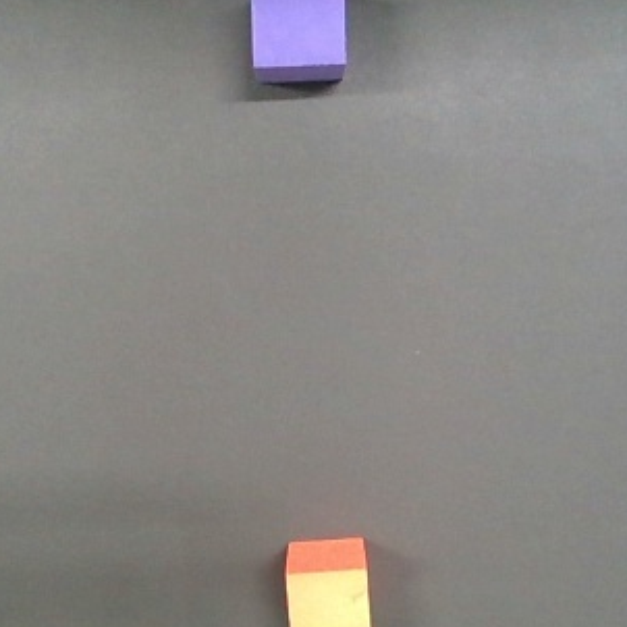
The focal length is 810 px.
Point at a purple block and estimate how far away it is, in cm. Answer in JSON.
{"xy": [297, 7], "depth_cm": 52.2}
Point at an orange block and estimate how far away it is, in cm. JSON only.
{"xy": [324, 569], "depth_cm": 60.5}
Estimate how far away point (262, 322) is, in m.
0.622
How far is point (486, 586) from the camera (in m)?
0.656
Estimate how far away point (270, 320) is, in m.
0.621
